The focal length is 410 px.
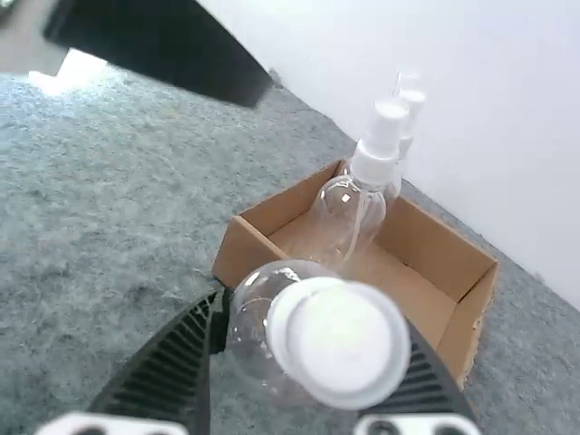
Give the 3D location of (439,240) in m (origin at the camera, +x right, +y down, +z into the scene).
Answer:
(0.129, 0.020, 0.376)

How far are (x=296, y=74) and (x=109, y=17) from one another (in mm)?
600

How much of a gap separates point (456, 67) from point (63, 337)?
1.586 ft

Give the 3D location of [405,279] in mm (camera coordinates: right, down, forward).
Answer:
(101, 58, 387)

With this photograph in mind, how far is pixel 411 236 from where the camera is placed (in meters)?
0.390

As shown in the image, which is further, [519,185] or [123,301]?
[519,185]

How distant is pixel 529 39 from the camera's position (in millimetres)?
434

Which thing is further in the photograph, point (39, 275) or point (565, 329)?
point (565, 329)

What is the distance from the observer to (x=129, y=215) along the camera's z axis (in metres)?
0.326

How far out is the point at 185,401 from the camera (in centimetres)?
8.5

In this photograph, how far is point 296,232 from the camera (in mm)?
387

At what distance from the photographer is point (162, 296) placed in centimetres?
28.1

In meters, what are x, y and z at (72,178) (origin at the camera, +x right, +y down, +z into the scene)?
(-0.183, -0.033, 0.333)

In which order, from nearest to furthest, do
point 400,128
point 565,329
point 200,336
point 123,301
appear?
point 200,336, point 400,128, point 123,301, point 565,329

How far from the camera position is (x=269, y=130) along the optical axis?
0.532 m

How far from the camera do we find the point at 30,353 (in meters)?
0.223

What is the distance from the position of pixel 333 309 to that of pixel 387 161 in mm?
172

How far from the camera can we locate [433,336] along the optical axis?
0.343 meters

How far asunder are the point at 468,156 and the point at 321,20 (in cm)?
29.1

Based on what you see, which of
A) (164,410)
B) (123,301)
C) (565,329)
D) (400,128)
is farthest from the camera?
(565,329)

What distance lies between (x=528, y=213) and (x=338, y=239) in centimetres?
31.1

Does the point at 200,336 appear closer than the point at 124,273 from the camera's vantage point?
Yes

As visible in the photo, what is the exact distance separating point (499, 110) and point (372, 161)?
31.6 cm
